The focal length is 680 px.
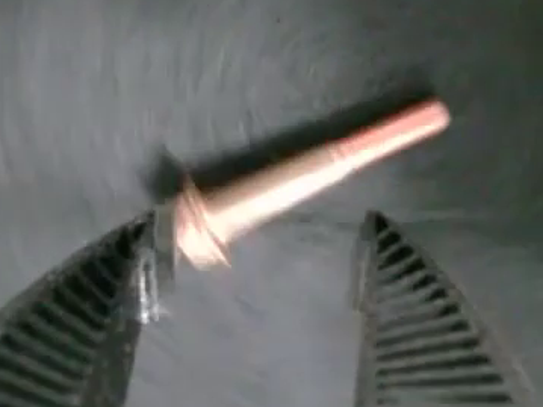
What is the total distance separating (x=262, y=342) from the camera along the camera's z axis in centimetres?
20.9

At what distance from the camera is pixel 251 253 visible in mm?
194

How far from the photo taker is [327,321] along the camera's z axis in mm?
206

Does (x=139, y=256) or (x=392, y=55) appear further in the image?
(x=392, y=55)

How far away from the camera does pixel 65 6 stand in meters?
0.158

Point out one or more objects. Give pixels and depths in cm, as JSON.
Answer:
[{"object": "bolt", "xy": [307, 170], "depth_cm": 17.4}]

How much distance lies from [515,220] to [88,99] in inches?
4.68

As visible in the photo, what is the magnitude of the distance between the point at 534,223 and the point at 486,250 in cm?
1.5

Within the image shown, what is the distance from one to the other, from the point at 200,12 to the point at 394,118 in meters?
0.055

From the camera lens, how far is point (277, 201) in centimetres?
17.7

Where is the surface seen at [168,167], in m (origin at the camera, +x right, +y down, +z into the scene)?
(-0.027, -0.010, 0.179)

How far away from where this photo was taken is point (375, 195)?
18.7 cm

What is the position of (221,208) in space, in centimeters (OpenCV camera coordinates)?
(-1.3, 0.1, 17.7)

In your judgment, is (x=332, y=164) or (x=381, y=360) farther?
(x=332, y=164)

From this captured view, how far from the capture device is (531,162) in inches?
7.23

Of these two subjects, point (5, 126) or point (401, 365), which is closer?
point (401, 365)

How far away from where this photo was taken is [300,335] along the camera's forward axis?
0.208m

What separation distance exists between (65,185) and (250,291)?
0.061m
